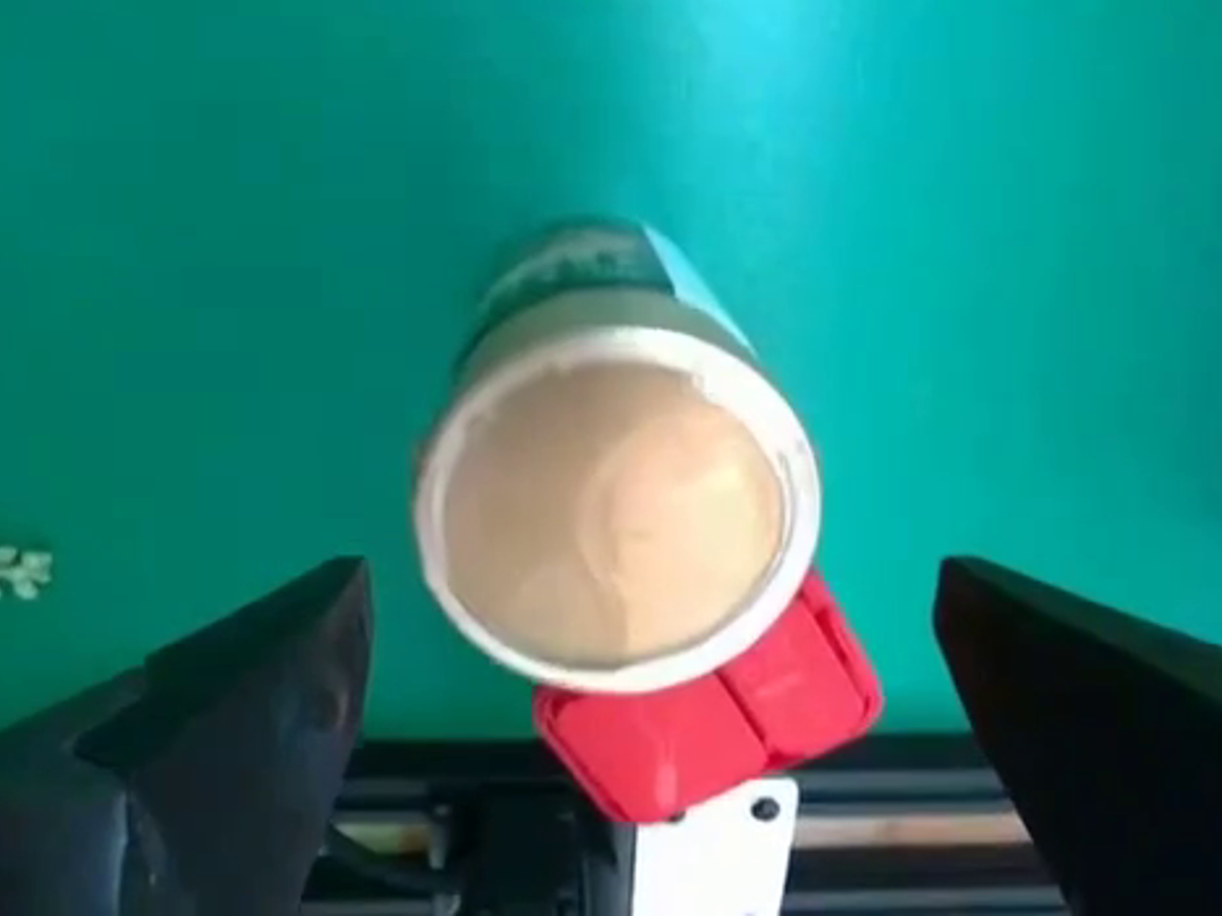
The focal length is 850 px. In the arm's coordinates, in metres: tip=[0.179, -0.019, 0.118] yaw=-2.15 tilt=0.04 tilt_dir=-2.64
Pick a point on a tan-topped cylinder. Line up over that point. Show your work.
Tan-topped cylinder: at (613, 522)
Going straight down, the gripper lands at: (658, 541)
Offset right in the picture ≈ -0.006 m
Offset up in the picture ≈ 0.003 m
Picture right, in the arm's axes = (cos(yaw), sin(yaw)) = (cos(-2.15), sin(-2.15)) = (-0.547, -0.837)
Picture up, in the arm's axes = (-sin(yaw), cos(yaw)) = (0.837, -0.547)
Move = offset right * picture right + offset up * picture up = -0.006 * (-0.547, -0.837) + 0.003 * (0.837, -0.547) = (0.006, 0.003) m
Target = tip + move = (0.179, -0.019) + (0.006, 0.003) = (0.185, -0.016) m
Length of the move = sqrt(0.006^2 + 0.003^2) = 0.007 m
Lined up to begin with (within 0.02 m)? 0.007 < 0.02, so yes
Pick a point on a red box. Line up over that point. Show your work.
Red box: at (710, 713)
Going straight down, the gripper lands at: (658, 541)
Offset right in the picture ≈ 0.017 m
Offset up in the picture ≈ -0.058 m
Picture right, in the arm's axes = (cos(yaw), sin(yaw)) = (cos(-2.15), sin(-2.15)) = (-0.547, -0.837)
Picture up, in the arm's axes = (-sin(yaw), cos(yaw)) = (0.837, -0.547)
Move = offset right * picture right + offset up * picture up = 0.017 * (-0.547, -0.837) + (-0.058) * (0.837, -0.547) = (-0.058, 0.017) m
Target = tip + move = (0.179, -0.019) + (-0.058, 0.017) = (0.121, -0.002) m
Length of the move = sqrt((-0.058)^2 + 0.017^2) = 0.060 m
Lined up to begin with (within 0.02 m)? 0.060 >= 0.02, so no
